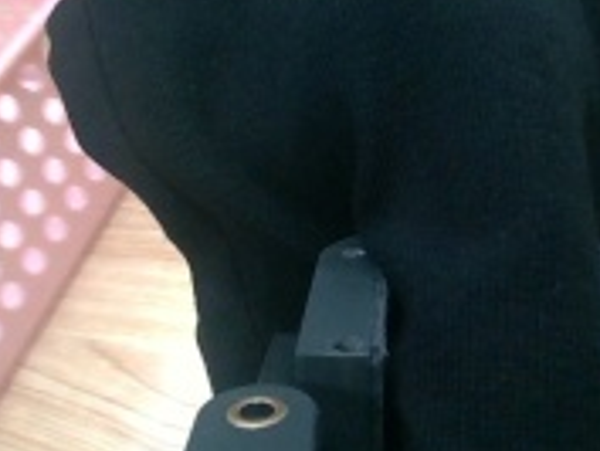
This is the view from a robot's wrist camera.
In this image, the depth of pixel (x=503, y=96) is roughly 3.2in.
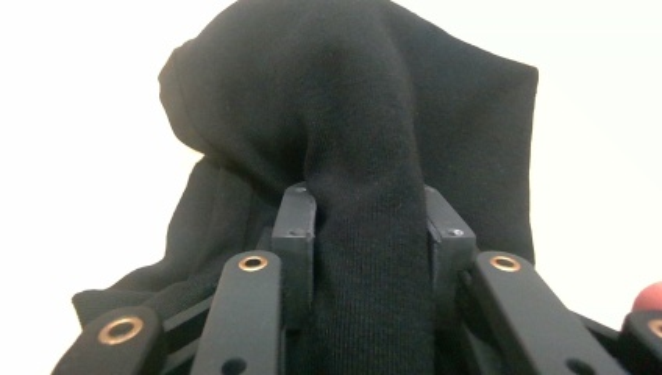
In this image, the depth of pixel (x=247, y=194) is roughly 5.3in.
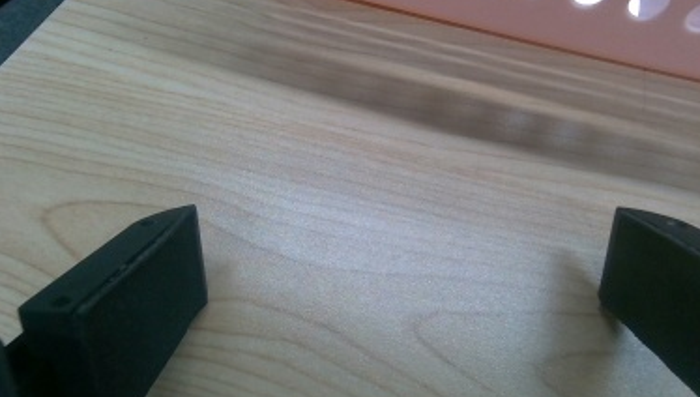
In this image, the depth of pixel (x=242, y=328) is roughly 5.0in.
